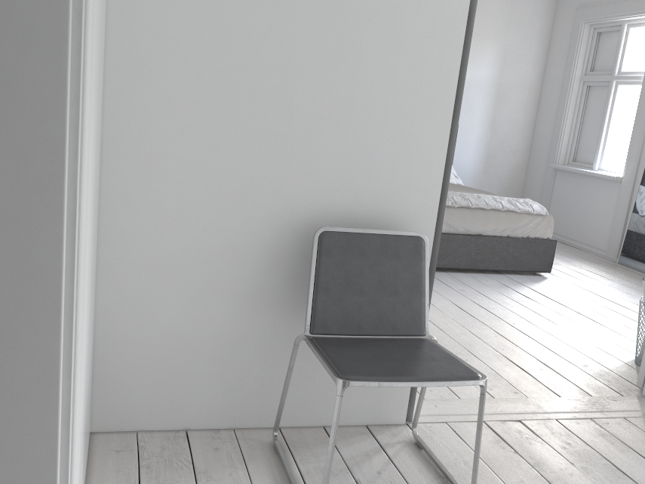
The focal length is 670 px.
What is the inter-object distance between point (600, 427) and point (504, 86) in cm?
579

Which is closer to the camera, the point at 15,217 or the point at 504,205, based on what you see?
the point at 15,217

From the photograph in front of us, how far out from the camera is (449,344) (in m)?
3.66

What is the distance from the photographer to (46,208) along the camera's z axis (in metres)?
1.13

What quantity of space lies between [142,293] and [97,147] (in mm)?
589

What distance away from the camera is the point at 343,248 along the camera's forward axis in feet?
7.45

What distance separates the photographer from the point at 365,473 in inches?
88.7

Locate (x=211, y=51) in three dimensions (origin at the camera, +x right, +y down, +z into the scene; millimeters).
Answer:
(-353, -605, 2138)

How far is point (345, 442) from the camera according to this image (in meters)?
2.45

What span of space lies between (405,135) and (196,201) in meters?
0.77

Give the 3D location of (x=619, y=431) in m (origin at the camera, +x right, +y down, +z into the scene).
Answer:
(1.25, 0.80, 2.82)

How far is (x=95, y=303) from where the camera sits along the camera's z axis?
7.26 ft

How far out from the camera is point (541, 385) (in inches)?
127

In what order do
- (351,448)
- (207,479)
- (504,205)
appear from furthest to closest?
(504,205) → (351,448) → (207,479)

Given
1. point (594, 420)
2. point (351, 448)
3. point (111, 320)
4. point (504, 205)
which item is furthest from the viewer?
point (504, 205)

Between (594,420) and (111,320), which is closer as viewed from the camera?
(111,320)

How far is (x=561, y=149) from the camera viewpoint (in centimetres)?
763

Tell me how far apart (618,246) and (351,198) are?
511 centimetres

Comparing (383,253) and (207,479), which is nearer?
(207,479)

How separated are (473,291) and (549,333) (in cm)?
88

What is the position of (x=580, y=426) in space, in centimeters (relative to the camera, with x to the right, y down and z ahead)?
(109, 78, 282)

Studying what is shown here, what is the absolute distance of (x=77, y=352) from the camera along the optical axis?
49.2 inches

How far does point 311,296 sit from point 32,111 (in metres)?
1.29
